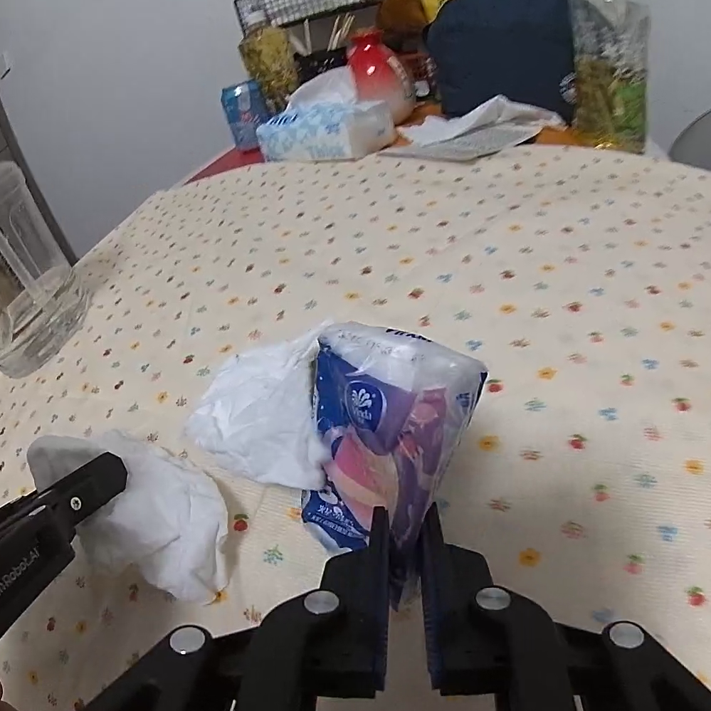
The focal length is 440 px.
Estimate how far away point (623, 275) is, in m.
0.232
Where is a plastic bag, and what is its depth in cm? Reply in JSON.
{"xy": [397, 399], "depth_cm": 12.4}
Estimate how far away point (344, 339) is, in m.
0.140
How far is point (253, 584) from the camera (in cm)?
15.1
